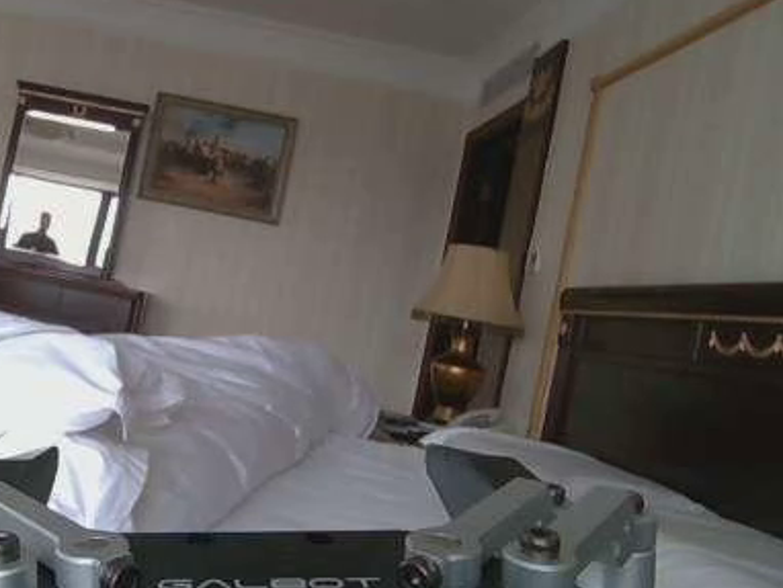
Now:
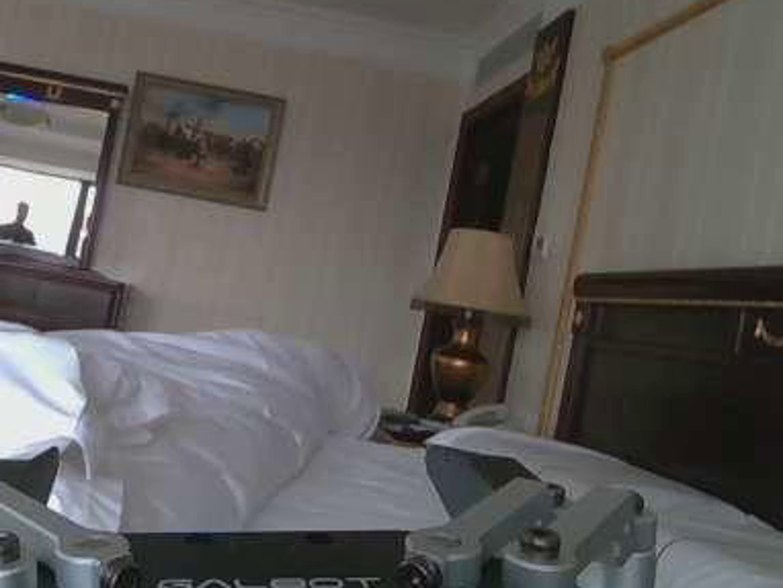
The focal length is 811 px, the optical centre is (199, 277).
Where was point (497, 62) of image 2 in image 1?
[499, 85]
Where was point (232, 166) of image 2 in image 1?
[247, 182]
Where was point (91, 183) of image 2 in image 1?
[112, 195]
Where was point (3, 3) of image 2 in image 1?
[32, 26]
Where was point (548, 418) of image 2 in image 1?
[536, 422]
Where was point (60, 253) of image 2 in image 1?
[81, 262]
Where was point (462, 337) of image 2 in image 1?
[459, 345]
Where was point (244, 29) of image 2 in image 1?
[260, 52]
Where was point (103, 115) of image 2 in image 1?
[125, 133]
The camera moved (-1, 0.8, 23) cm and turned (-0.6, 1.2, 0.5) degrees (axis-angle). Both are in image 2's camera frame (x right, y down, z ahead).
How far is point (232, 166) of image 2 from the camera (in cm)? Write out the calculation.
Match in image 1: (247, 182)
Lens distortion: small
Without the rotation = (247, 182) rotated by (0.6, -1.2, -0.5) degrees = (229, 173)
Shift in y = 173 - 166 = 7 px, too small to triangulate
Depth ≈ 427.6 cm
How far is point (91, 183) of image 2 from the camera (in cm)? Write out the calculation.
Match in image 1: (112, 195)
Lens distortion: small
Without the rotation = (112, 195) rotated by (0.6, -1.2, -0.5) degrees = (94, 187)
Shift in y = 187 - 183 = 4 px, too small to triangulate
Depth ≈ 422.8 cm
